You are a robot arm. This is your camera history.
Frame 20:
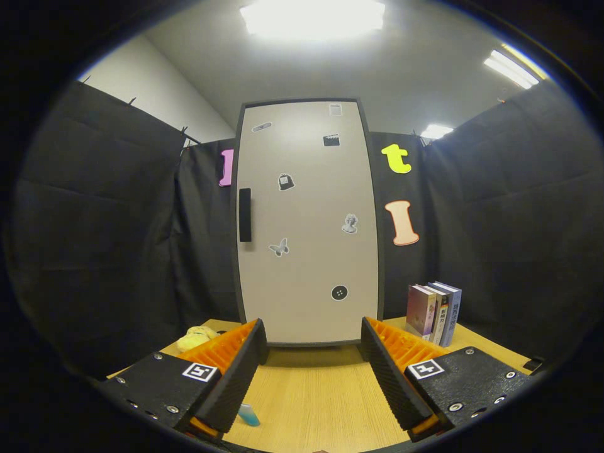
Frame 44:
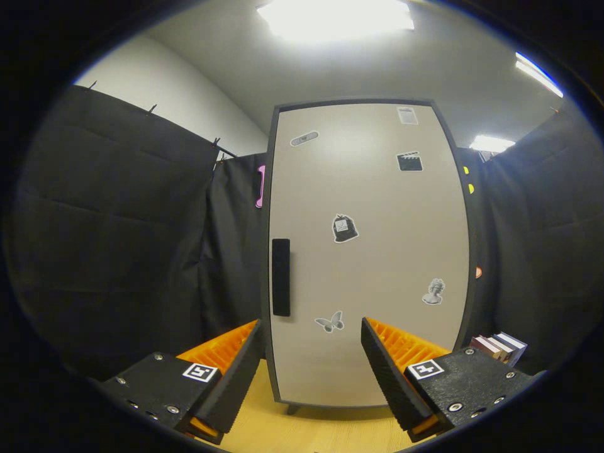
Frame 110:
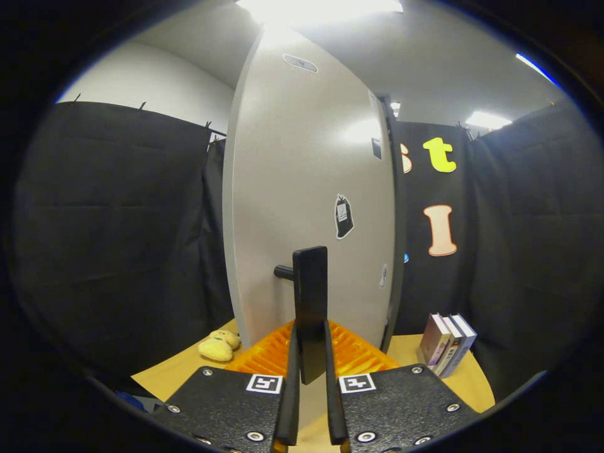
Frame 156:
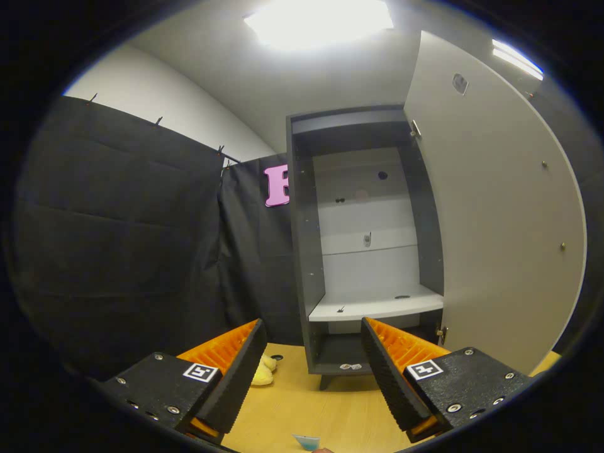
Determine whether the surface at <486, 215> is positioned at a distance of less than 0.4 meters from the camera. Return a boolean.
True
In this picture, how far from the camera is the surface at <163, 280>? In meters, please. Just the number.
0.76
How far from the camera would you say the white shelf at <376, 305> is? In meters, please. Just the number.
0.46
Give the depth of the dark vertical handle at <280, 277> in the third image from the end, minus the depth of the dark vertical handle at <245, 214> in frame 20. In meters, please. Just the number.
-0.17
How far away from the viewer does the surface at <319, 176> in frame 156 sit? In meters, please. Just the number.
0.79
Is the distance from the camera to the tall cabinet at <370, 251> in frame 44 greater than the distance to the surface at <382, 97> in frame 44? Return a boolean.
False
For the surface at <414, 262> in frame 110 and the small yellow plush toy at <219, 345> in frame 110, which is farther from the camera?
surface at <414, 262> in frame 110
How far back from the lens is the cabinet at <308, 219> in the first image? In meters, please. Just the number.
0.48
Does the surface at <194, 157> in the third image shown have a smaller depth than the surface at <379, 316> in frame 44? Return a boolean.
False
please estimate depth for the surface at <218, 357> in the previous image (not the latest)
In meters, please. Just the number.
0.53
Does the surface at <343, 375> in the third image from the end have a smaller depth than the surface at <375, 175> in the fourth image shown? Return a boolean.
True
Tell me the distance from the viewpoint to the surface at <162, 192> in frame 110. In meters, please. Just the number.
0.94
